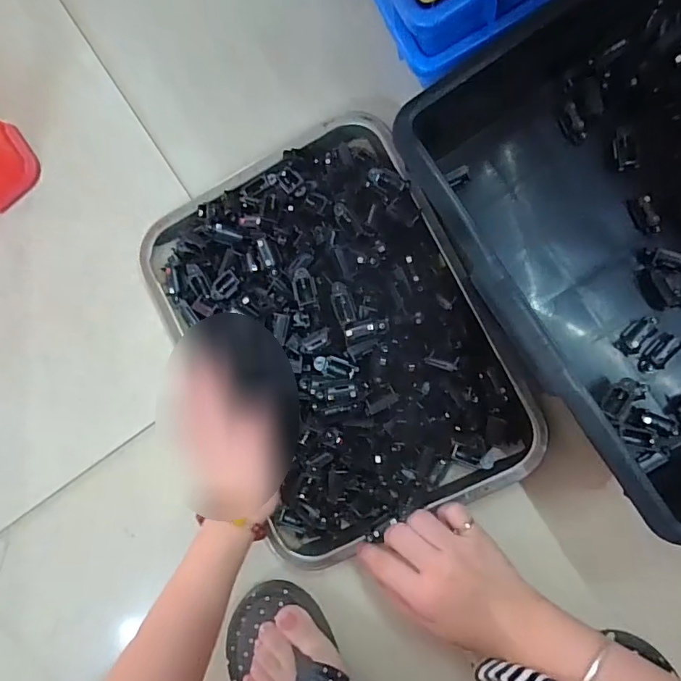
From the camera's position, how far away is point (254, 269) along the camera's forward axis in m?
0.422

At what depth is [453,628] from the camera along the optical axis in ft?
1.135

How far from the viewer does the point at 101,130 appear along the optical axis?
19.46 inches

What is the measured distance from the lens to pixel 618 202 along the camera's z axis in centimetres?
40.8

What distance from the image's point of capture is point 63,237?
1.658 ft

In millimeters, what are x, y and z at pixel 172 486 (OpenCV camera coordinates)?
(-165, 143, 478)

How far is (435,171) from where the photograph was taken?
1.080 ft

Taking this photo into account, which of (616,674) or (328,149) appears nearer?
(616,674)

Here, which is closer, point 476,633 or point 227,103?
point 476,633

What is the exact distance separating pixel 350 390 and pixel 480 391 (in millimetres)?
114

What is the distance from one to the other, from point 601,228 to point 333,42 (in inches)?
11.68

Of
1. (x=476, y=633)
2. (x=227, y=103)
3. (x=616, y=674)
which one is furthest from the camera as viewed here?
(x=227, y=103)

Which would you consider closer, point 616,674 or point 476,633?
point 616,674

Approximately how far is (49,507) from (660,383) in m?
0.574

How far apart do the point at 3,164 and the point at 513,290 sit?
19.66 inches

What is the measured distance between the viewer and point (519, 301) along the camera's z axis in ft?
1.063

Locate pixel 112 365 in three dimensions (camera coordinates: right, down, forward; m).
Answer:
(-0.227, 0.025, 0.487)

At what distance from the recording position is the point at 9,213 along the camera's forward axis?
0.509 metres

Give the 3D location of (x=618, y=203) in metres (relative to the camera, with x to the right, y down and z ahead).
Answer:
(0.232, -0.114, 0.408)

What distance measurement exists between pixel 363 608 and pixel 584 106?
0.474 meters

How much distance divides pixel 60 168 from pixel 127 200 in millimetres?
86

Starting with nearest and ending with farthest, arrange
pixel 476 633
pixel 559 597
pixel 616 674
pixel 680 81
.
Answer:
1. pixel 616 674
2. pixel 476 633
3. pixel 680 81
4. pixel 559 597

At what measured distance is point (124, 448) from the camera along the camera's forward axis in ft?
1.582
